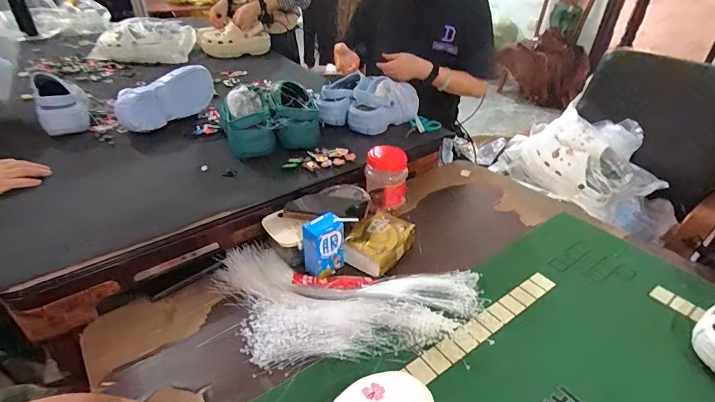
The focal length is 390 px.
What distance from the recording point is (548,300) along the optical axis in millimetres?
685

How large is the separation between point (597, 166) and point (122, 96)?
1205 millimetres

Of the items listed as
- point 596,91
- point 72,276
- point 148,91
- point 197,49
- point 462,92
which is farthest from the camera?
point 197,49

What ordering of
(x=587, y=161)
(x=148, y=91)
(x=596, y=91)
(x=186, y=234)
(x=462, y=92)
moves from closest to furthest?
1. (x=186, y=234)
2. (x=148, y=91)
3. (x=587, y=161)
4. (x=462, y=92)
5. (x=596, y=91)

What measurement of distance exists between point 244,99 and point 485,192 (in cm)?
67.3

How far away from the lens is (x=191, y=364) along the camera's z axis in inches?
22.79

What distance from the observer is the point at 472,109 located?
147.0 centimetres

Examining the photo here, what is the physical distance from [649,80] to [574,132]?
39.4 cm

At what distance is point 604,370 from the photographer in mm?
572

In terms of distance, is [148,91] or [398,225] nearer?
[398,225]

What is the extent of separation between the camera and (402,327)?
23.87 inches

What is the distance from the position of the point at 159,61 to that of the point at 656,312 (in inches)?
67.13

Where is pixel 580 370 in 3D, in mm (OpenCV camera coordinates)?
(327, 249, 572)

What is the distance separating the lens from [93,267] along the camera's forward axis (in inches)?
24.13

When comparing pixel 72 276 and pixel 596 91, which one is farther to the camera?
pixel 596 91

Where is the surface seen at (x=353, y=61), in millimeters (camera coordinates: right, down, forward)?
(-12, -414, 1159)

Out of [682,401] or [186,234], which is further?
[186,234]

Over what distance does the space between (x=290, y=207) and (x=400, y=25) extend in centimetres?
71.2

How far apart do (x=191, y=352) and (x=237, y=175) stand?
371 millimetres

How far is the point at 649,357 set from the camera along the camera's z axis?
1.946 ft

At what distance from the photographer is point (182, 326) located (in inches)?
25.03

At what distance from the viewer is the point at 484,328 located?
62.1 centimetres

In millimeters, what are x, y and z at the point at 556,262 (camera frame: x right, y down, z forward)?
(388, 120, 761)
